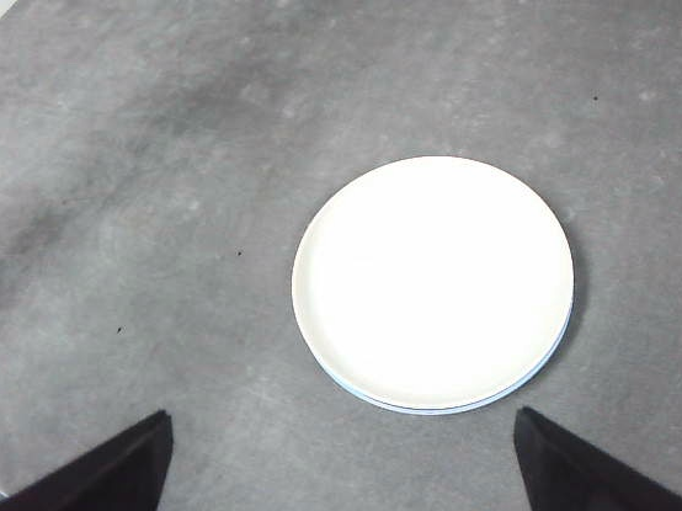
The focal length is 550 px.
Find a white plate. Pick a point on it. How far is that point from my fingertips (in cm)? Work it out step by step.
Where the fingertips would meet: pixel (347, 427), depth ≈ 12.3 cm
White plate: pixel (433, 276), depth ≈ 43.6 cm
Forward = object depth - fingertip depth = 43.6 - 12.3 = 31.3 cm
Right of the fingertips ≈ 7.0 cm
Down from the fingertips ≈ -4.3 cm
Total distance = √(forward² + right² + down²) = √(31.3² + 7.0² + (-4.3)²) = 32.4 cm
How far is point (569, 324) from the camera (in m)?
0.398
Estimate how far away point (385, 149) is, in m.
0.513
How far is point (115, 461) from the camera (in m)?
0.097
